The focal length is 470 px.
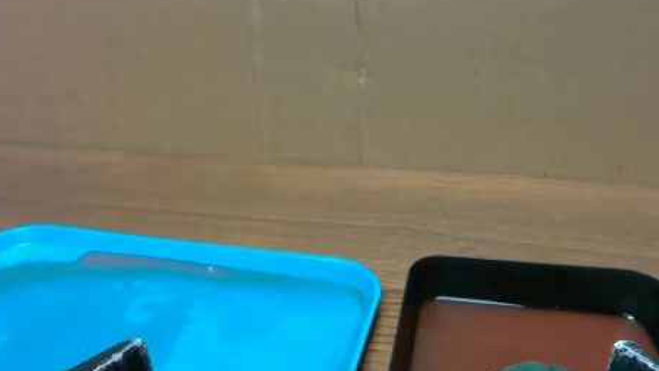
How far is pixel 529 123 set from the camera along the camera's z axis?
56.4cm

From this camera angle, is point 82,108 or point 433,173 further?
point 82,108

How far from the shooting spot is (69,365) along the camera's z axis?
35.1 centimetres

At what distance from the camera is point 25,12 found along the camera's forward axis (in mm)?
729

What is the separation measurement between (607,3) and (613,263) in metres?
0.286

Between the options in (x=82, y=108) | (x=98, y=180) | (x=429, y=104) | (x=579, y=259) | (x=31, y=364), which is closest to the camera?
(x=31, y=364)

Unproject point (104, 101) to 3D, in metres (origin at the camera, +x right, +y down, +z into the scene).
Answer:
(-0.337, -0.126, 0.749)

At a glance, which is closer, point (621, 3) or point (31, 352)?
point (31, 352)

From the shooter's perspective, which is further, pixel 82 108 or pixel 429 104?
pixel 82 108

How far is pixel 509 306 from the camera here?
14.24 inches

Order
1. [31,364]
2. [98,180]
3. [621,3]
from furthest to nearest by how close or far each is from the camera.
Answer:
[98,180]
[621,3]
[31,364]

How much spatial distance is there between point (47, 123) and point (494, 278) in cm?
74.8

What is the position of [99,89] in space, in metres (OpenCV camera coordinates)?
(-0.341, -0.143, 0.743)

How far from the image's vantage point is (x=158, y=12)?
66.3 cm

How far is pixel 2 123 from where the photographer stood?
831 mm

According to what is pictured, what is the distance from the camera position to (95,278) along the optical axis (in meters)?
0.450

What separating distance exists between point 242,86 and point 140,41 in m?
0.160

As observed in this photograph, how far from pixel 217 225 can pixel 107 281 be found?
0.124 meters

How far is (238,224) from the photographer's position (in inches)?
20.93

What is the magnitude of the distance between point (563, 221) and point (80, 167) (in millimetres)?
653

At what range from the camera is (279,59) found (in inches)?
24.96

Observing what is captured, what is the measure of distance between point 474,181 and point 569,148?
123 millimetres

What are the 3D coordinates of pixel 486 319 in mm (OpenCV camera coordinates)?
(121, 103, 353)
